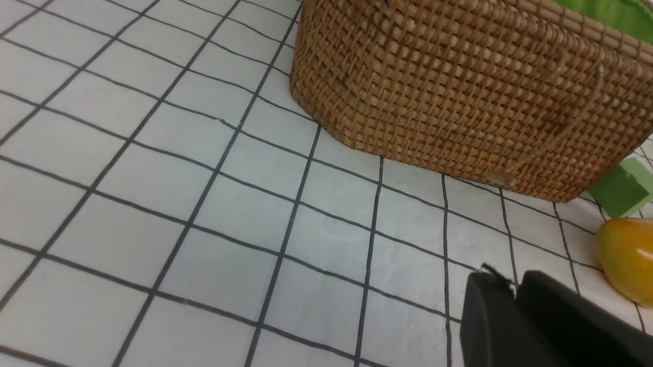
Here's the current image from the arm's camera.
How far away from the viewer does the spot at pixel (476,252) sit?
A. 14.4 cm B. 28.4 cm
B.
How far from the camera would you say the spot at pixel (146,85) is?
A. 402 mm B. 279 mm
B.
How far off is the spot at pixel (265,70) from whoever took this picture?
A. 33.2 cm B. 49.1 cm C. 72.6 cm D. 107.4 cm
A.
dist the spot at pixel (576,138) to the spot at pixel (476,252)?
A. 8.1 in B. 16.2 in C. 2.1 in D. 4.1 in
D.
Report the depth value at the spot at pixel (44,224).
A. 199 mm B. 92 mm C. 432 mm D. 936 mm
A.
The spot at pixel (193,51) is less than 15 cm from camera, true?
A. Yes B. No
B.
